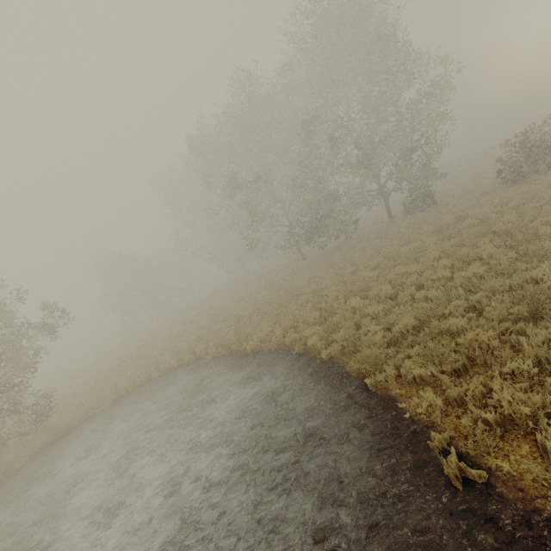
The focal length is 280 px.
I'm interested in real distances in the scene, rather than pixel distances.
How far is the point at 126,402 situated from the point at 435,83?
27349 millimetres

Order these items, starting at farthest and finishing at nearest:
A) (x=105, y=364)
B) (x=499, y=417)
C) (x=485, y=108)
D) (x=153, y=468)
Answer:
(x=485, y=108), (x=105, y=364), (x=153, y=468), (x=499, y=417)

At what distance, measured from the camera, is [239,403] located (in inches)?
346

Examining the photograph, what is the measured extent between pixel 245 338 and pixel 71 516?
7.88 m

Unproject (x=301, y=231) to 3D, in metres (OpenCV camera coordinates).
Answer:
(2.31, -3.90, 24.25)

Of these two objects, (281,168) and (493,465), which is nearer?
(493,465)

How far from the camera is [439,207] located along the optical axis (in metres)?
20.1

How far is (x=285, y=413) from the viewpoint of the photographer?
7.20 metres

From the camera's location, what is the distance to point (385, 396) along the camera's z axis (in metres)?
6.04

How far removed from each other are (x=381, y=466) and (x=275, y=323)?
30.2ft

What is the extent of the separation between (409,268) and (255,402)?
26.3 ft

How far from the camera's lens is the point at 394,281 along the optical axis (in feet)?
35.1

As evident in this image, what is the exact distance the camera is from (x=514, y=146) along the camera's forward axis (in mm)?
16422

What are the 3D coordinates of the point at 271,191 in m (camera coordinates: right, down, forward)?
(-0.38, -8.32, 27.30)

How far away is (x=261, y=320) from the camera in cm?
1540

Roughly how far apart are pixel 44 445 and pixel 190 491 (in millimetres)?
12235

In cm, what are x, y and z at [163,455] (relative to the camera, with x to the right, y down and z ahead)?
(-332, 531, 815)

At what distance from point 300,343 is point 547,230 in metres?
8.47

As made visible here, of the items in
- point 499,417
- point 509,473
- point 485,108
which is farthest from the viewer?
point 485,108

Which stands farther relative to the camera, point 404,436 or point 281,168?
point 281,168

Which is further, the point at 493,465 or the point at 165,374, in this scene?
the point at 165,374
